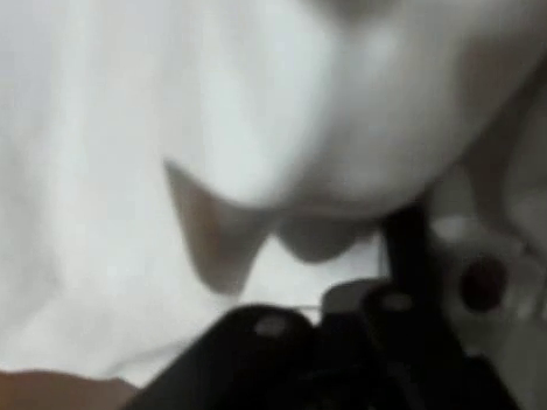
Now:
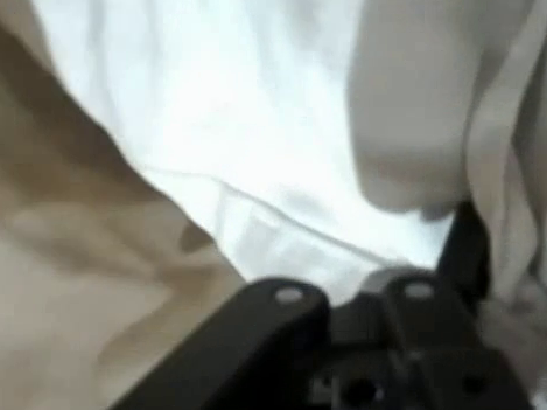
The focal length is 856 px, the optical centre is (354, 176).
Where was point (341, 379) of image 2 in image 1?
on the gripper
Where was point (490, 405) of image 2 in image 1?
on the gripper
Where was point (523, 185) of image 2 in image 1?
moved
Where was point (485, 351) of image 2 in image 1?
on the gripper
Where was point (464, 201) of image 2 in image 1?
moved
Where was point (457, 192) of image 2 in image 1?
moved
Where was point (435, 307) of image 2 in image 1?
on the gripper
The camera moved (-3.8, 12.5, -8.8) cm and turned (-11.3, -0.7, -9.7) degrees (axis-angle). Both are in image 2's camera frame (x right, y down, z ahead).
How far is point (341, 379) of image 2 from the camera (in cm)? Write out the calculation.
In image 1: it moves with the camera, so can't triangulate
Depth by eye ≈ 11.8 cm
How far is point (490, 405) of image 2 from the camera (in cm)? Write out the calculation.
In image 1: it moves with the camera, so can't triangulate
Depth by eye ≈ 9.5 cm
